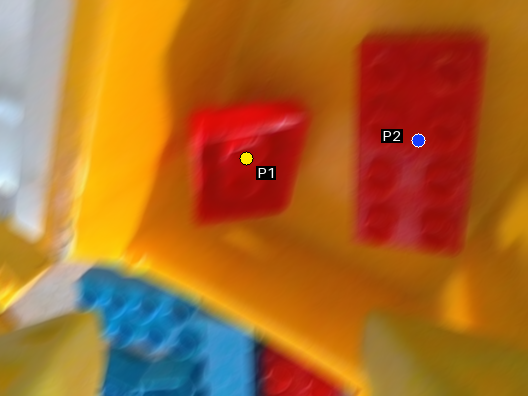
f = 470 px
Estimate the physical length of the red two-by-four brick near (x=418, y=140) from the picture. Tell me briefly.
About 6.2 centimeters.
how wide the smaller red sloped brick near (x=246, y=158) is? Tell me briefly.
Looks like 3.2 centimeters.
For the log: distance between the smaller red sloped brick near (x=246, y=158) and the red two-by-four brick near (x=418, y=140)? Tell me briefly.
Estimated: 4.8 centimeters.
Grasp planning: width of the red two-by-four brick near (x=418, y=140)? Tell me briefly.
The red two-by-four brick near (x=418, y=140): about 3.1 centimeters.
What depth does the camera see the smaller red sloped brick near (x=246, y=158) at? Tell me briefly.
13.9 centimeters, roughly.
